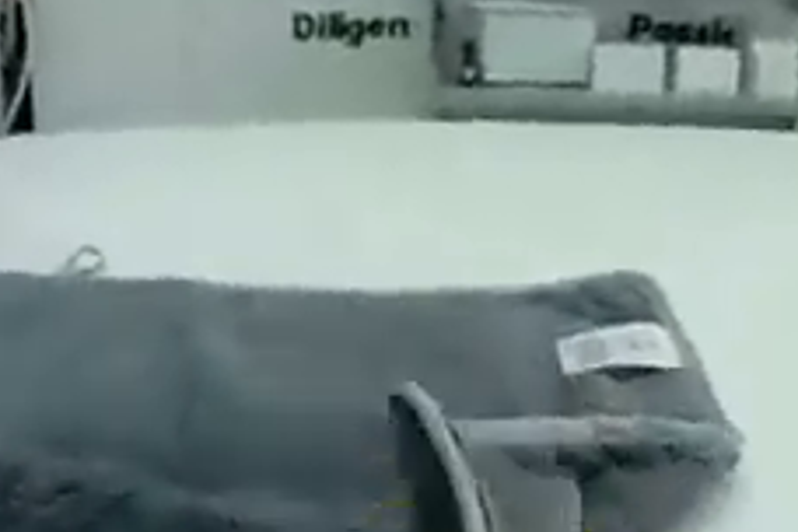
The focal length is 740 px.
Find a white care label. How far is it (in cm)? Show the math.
Position in the image: (638, 341)
Edge pixels: (558, 352), (677, 344)
Apparent size = √((677 - 558)² + (352 - 344)²) = 119 px
True size ≈ 5.2 cm
Distance from the camera = focal length · true size / apparent size = 740 · 5.2 / 119 = 32.3 cm
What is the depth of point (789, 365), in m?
0.31
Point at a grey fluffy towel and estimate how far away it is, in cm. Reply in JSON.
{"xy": [61, 488], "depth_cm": 20.5}
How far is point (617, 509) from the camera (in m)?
0.21
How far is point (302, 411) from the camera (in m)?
0.27
